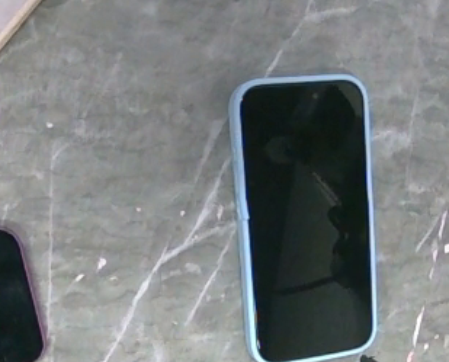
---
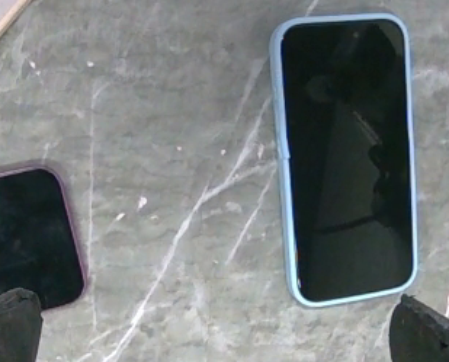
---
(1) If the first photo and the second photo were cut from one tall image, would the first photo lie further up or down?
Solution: up
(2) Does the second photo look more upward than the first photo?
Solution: no
